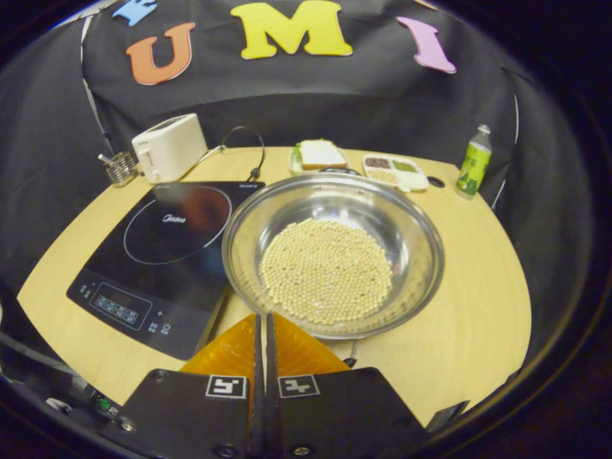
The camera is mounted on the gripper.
From where this photo was taken, how far away is the pot located at (334, 254)?
32.2 centimeters
how far is it pixel (185, 284) to the pot located at (334, 254)
21.0 centimeters
Distance of pixel (116, 237) relative to pixel (321, 108)?
70.0 centimeters
Range to pixel (303, 224)?
35.5 centimeters
